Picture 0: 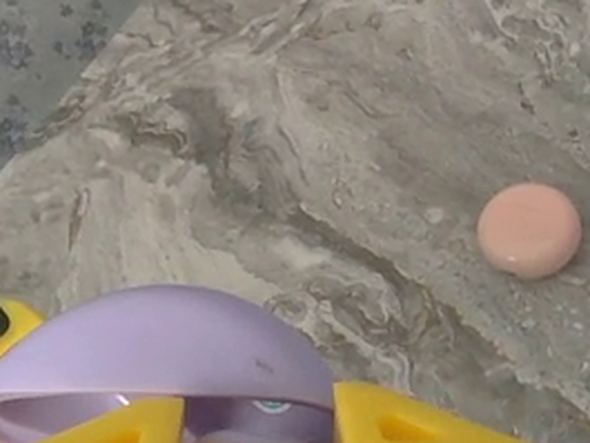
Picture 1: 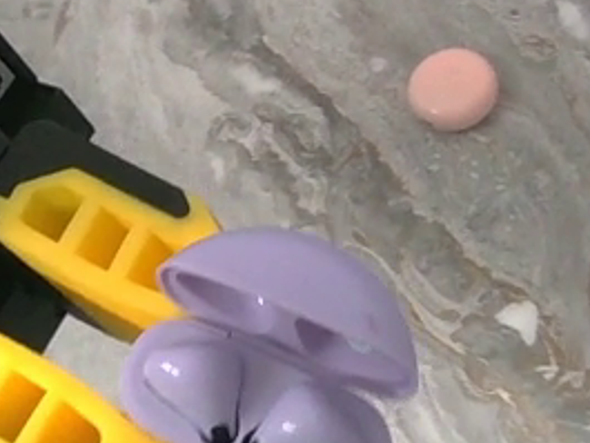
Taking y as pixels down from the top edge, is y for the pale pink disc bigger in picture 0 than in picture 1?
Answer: yes
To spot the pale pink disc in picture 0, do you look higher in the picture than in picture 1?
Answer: no
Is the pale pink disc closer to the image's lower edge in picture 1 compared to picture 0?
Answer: no
